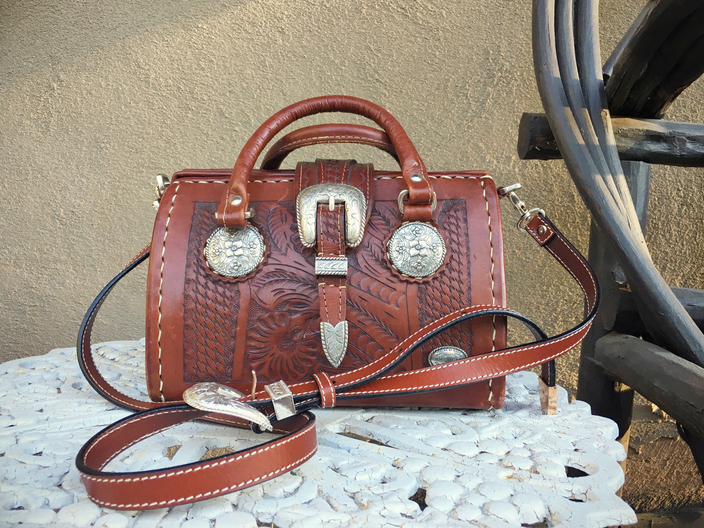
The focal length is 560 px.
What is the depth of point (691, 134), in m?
0.541
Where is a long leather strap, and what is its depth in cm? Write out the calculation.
Location: (305, 398)
Endpoints: (83, 475), (597, 299)
Size in pixels = √((597 - 83)² + (475 - 299)²) = 543 px
Real size ≈ 34.3 cm
Depth = focal length · real size / size in pixels = 560 · 34.3 / 543 = 35.4 cm
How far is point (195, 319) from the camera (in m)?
0.386
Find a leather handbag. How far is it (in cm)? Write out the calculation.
Location: (315, 303)
Endpoints: (76, 462), (541, 212)
Size in pixels = √((541 - 76)² + (462 - 212)²) = 528 px
Real size ≈ 36.6 cm
Depth = focal length · real size / size in pixels = 560 · 36.6 / 528 = 38.8 cm
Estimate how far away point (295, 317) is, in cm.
38.8
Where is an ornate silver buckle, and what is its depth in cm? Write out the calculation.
Location: (331, 199)
Endpoints: (296, 210), (366, 212)
Size in pixels = √((366 - 296)² + (212 - 210)²) = 70 px
Real size ≈ 4.9 cm
Depth = focal length · real size / size in pixels = 560 · 4.9 / 70 = 39.2 cm
